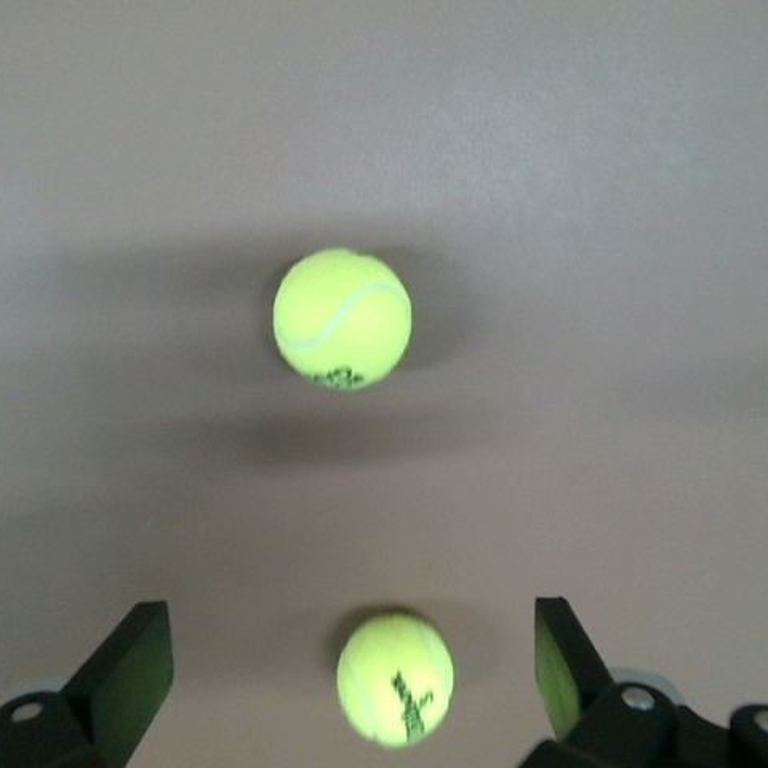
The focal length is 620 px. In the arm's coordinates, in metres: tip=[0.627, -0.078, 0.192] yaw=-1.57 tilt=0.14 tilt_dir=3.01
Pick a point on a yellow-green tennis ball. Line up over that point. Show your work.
Yellow-green tennis ball: pixel (396, 671)
Going straight down, the gripper lands at: (377, 404)
Gap right in the image ≈ 0.009 m
Gap up in the image ≈ -0.139 m
Image right, in the arm's axes = (cos(yaw), sin(yaw)) = (cos(-1.57), sin(-1.57)) = (0.001, -1.000)
Image up, in the arm's axes = (-sin(yaw), cos(yaw)) = (1.000, 0.001)
Move = gap right × image right + gap up × image up = 0.009 × (0.001, -1.000) + (-0.139) × (1.000, 0.001) = (-0.139, -0.009) m
Target = tip + move = (0.627, -0.078) + (-0.139, -0.009) = (0.488, -0.087) m
Distance to move = √((-0.139)² + (-0.009)²) = 0.139 m
Already lined up (within 0.02 m)? 0.139 ≥ 0.02, so no
